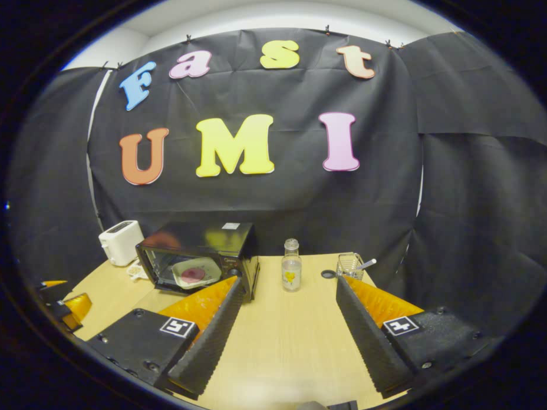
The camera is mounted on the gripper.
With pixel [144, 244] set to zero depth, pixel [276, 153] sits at 12.8 in.
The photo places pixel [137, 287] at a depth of 19.7 in.
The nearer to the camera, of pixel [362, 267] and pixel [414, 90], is pixel [362, 267].
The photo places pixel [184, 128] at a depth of 29.7 in.
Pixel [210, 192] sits 32.5 in from the camera.
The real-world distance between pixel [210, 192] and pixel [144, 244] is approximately 16.6 in.
